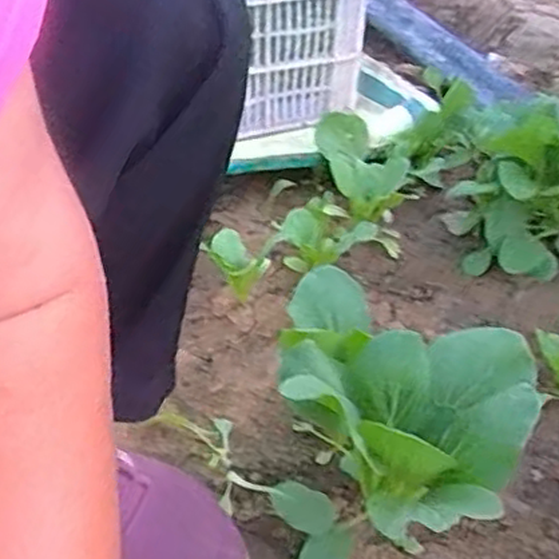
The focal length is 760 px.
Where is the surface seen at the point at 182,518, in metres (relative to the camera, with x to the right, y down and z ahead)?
(-0.069, 0.169, 0.547)

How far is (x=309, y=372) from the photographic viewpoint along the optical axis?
55.2 cm

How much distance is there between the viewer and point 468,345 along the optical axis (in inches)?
23.41

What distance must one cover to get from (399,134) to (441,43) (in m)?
0.283

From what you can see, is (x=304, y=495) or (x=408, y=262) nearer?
(x=304, y=495)

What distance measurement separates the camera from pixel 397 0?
1.249 m

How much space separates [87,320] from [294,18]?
74.1cm

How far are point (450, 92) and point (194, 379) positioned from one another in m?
0.531

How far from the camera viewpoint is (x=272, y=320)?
2.521 ft

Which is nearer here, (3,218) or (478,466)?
(3,218)

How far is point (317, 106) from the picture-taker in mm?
1003

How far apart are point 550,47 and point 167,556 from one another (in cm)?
90.1

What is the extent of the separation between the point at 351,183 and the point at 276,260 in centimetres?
12.6

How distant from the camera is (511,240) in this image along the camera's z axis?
848 mm

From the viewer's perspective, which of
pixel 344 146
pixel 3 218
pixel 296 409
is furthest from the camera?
pixel 344 146

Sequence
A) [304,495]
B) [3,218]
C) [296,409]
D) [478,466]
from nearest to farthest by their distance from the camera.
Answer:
[3,218], [478,466], [304,495], [296,409]

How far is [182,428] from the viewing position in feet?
2.083

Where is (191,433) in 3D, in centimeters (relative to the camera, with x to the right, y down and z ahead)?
(-7.3, 12.7, 63.5)

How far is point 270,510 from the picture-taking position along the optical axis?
0.592 metres

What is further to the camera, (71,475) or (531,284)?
(531,284)

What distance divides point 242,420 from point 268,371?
2.57 inches

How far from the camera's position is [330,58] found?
3.196 feet

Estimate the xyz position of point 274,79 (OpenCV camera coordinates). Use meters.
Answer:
(-0.006, -0.260, 0.977)
